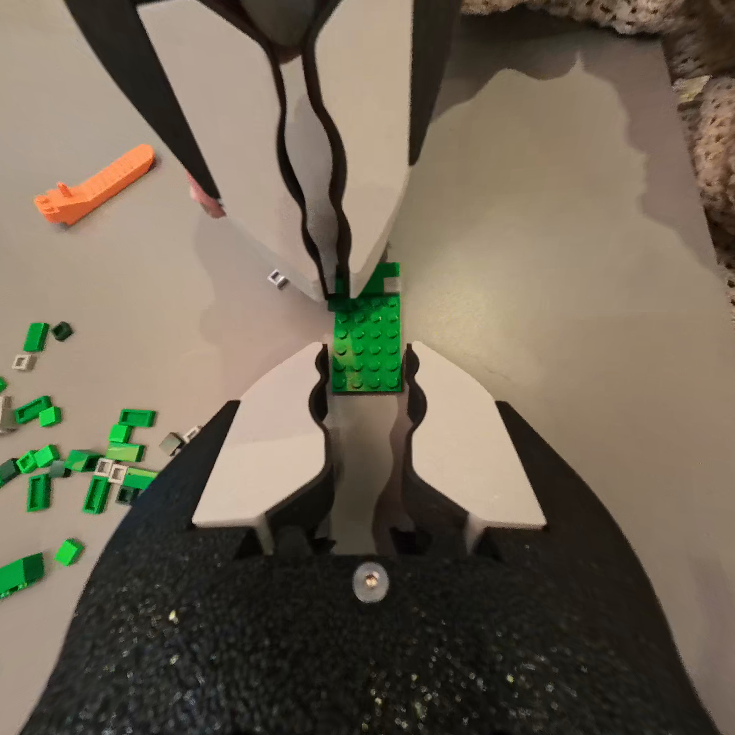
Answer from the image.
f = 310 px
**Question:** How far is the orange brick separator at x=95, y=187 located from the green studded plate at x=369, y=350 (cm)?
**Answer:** 19.8 cm

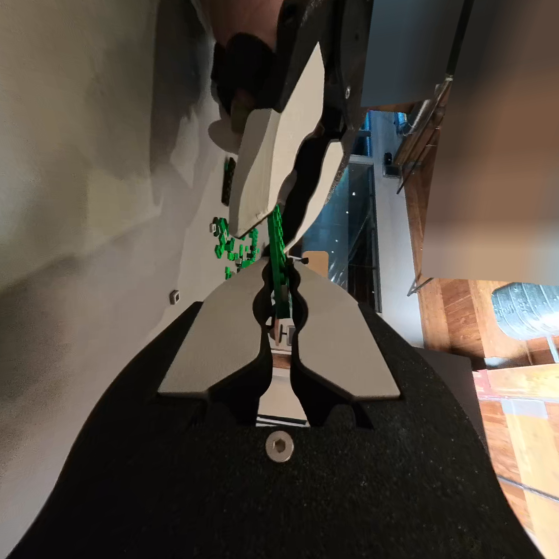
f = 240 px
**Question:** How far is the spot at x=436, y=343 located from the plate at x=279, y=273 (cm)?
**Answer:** 456.7 cm

